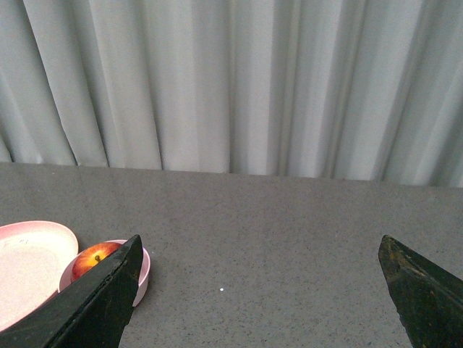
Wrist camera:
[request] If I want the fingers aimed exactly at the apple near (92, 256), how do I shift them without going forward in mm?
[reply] left 202 millimeters, then down 224 millimeters
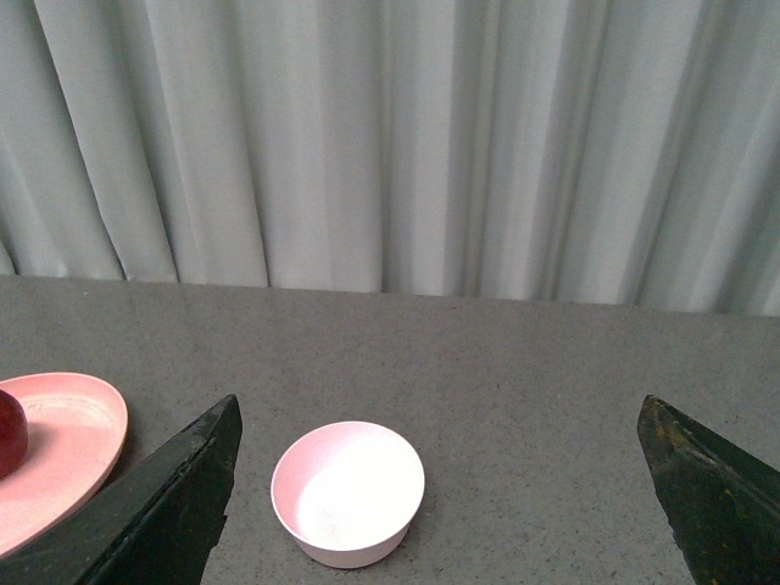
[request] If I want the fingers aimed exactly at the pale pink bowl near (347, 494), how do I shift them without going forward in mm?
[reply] left 46 millimeters, then down 294 millimeters
